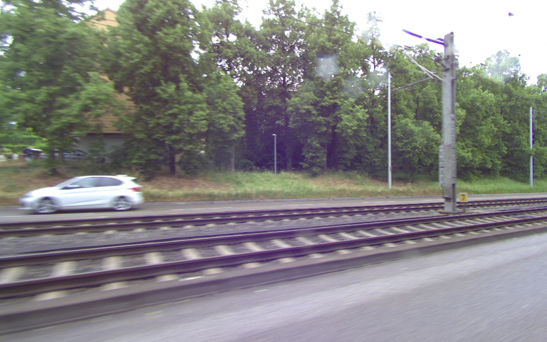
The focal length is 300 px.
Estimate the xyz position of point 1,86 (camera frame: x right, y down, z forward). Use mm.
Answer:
(-14523, -4347, 16468)

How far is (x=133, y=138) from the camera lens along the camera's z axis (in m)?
19.3

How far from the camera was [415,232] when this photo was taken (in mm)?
7175

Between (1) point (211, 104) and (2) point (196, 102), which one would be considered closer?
(2) point (196, 102)

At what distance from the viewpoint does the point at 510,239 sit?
6.92m

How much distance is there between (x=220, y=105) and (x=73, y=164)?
41.7 feet

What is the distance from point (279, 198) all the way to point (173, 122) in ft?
26.9

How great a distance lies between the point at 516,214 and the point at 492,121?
1354 inches

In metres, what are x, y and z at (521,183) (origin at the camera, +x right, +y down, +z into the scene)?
(32.97, 1.54, 38.79)

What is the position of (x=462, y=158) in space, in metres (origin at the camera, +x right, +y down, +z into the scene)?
(19.96, -1.23, 31.13)

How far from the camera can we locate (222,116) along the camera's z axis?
67.1 feet

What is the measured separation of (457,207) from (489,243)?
8714mm

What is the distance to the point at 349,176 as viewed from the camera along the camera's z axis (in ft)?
93.0

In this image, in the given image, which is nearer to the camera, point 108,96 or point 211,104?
point 108,96

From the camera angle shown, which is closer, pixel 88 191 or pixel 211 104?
pixel 88 191

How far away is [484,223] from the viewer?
8.71 metres

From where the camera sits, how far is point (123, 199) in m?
13.6

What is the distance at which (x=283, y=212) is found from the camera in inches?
469

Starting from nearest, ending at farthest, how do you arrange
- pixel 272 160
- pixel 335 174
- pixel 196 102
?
pixel 196 102, pixel 335 174, pixel 272 160

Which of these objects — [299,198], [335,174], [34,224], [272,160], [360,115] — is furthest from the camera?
[272,160]

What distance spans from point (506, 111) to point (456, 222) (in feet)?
148

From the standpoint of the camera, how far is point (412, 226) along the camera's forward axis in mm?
8777

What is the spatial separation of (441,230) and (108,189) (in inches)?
509
